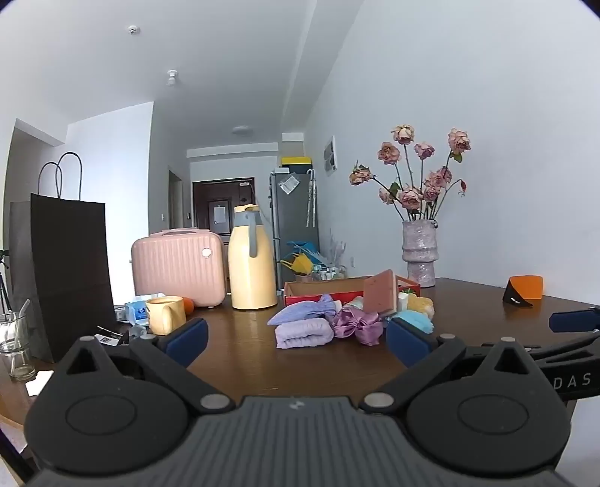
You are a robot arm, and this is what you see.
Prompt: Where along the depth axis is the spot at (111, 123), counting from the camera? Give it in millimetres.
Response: 2574

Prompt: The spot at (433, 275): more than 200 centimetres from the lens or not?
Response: No

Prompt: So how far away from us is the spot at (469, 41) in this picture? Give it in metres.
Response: 0.649

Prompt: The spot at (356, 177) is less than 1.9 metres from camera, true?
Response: Yes

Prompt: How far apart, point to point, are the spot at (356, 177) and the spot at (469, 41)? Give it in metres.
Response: 0.714

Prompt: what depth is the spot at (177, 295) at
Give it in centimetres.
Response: 79.3

